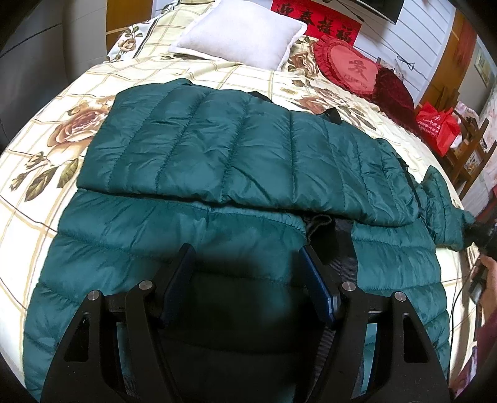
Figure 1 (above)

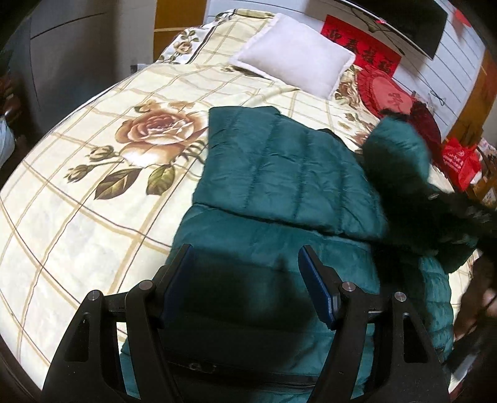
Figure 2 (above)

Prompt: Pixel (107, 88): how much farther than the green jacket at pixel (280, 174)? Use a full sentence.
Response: Measured from the camera, pixel (107, 88) sits behind the green jacket at pixel (280, 174) by 30.4 inches.

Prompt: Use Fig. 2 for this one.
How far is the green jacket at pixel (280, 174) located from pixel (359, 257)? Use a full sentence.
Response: A string stretched from the green jacket at pixel (280, 174) to pixel (359, 257) would measure 4.9 inches.

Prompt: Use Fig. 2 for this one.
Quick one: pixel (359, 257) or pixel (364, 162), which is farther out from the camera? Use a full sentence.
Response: Ranking pixel (364, 162) and pixel (359, 257) by depth, the farther comes out as pixel (364, 162).

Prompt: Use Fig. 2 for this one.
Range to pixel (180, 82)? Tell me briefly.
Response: The scene depth at pixel (180, 82) is 15.4 inches.

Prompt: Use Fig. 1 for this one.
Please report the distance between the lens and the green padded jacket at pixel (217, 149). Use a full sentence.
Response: The camera sees the green padded jacket at pixel (217, 149) at a depth of 5.9 inches.

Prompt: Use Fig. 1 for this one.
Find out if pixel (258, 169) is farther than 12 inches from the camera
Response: No

